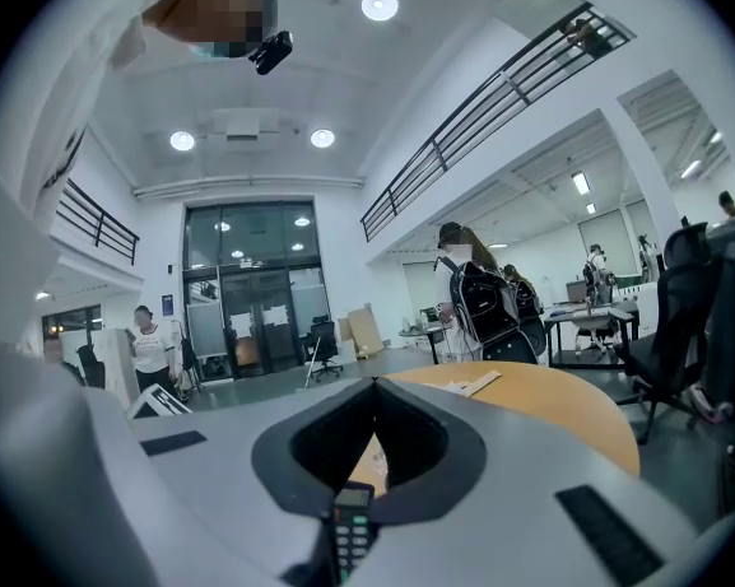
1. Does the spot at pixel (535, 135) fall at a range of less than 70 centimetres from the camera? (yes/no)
No.
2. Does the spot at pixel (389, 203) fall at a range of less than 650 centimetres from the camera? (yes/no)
Yes.
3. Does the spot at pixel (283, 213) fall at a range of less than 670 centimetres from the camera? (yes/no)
Yes.
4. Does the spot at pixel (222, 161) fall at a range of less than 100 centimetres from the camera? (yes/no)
No.
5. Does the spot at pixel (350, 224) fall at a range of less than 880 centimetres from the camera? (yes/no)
Yes.
